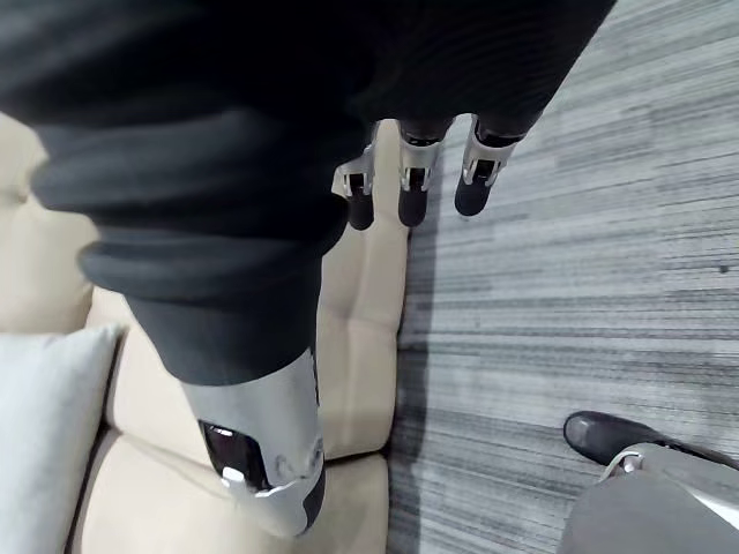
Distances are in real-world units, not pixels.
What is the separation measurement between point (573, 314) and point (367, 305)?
34.9 cm

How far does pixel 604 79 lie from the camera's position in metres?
0.644

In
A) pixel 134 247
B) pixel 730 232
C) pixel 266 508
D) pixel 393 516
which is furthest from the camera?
pixel 393 516

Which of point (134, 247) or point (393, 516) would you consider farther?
point (393, 516)

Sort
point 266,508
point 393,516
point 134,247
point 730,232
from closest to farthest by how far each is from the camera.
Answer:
point 134,247
point 266,508
point 730,232
point 393,516

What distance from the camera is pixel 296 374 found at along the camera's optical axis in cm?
7.1

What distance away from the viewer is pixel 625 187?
57.3cm

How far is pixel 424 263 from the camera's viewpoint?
0.745 m

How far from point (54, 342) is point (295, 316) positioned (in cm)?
82.0

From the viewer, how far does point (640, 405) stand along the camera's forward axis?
19.32 inches

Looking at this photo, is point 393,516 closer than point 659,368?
No

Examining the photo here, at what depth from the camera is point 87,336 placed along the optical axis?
23.56 inches

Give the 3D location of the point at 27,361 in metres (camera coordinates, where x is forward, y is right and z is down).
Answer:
(0.636, -0.616, 0.133)

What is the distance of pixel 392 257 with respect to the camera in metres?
0.738

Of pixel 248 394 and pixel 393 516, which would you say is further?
pixel 393 516

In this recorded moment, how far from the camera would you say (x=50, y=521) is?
20.05 inches

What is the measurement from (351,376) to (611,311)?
0.428 meters

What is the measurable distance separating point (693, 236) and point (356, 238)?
1.698 feet

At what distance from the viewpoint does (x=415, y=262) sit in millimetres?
760

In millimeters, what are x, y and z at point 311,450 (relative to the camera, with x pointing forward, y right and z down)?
(81, -11, 37)

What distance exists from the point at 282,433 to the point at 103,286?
1.71 inches

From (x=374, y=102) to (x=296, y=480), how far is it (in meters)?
0.081

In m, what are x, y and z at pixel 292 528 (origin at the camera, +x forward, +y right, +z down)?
(0.086, -0.017, 0.059)
